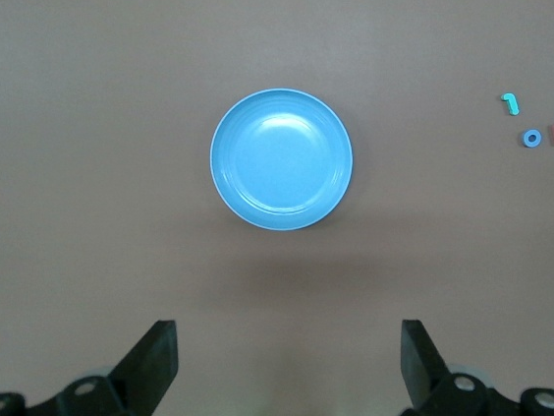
* **lateral gap from the gripper to the blue plate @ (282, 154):** left 3.6 centimeters
* **fingertip plane to the blue plate:** 38.8 centimeters
* **Aim at the blue plate image vertical direction:** up
